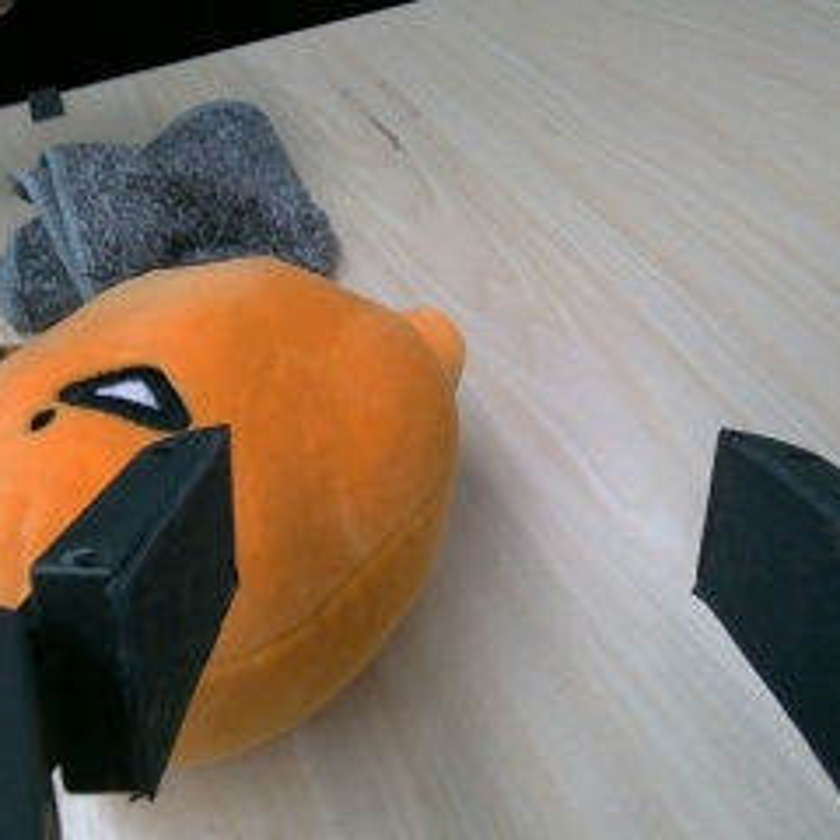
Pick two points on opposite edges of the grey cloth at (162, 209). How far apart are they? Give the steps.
Real size ~ 13.9 cm
Endpoints: (11, 239), (303, 182)
Apparent size = sqrt((303 - 11)**2 + (239 - 182)**2) = 298 px
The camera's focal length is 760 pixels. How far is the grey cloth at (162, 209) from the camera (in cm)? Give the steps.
Distance from the camera = focal length * real size / apparent size = 760 * 13.9 / 298 = 35.4 cm
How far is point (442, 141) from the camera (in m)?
0.42
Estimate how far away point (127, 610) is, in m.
0.07
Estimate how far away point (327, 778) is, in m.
0.20
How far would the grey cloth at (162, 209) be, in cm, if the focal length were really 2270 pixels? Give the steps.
Distance from the camera = focal length * real size / apparent size = 2270 * 13.9 / 298 = 105.9 cm
